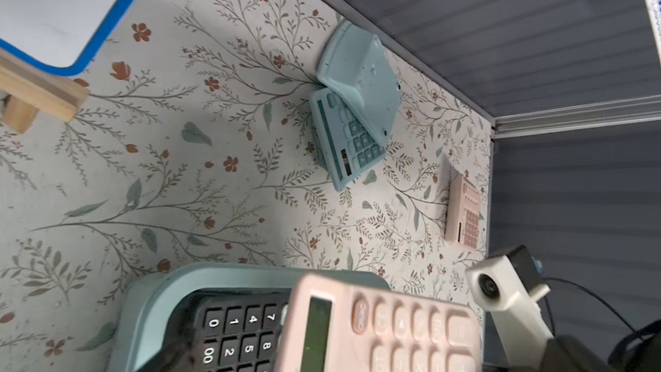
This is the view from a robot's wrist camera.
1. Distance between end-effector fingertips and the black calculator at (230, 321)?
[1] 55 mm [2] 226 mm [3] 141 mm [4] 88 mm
2
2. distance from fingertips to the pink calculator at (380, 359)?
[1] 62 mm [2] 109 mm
2
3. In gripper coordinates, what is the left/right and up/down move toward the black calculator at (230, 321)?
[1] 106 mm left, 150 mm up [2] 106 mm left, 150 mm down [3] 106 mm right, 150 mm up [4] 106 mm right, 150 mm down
2
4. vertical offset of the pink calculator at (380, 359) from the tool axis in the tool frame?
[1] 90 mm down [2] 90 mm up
1
